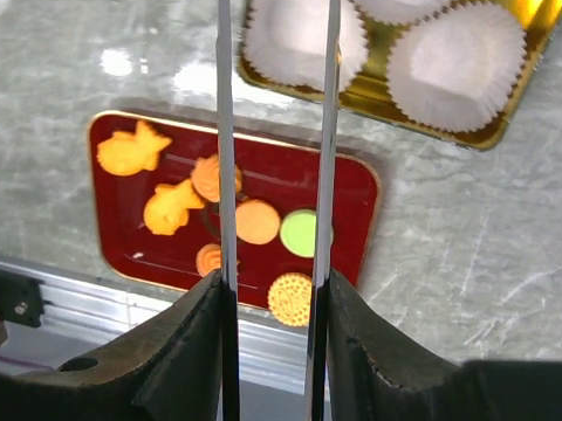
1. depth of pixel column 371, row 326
About 9.5cm
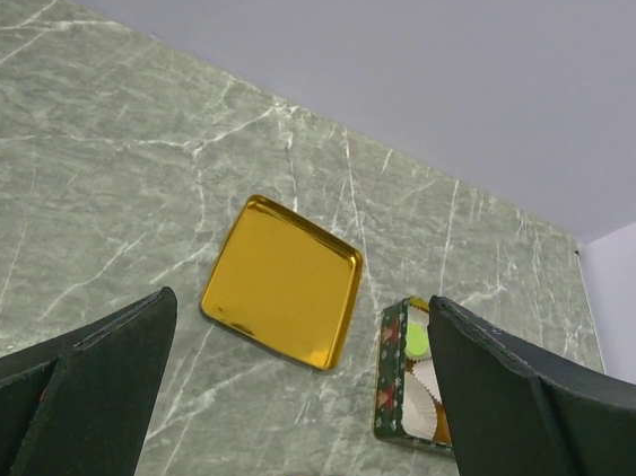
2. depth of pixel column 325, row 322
About 53.8cm
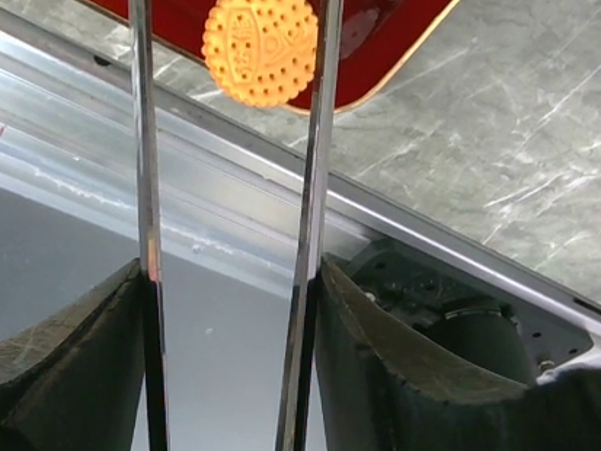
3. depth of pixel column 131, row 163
About 28.4cm
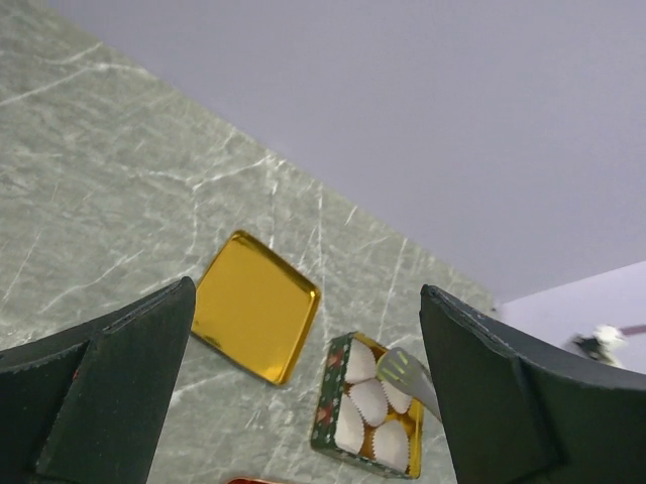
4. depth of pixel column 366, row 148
About 70.0cm
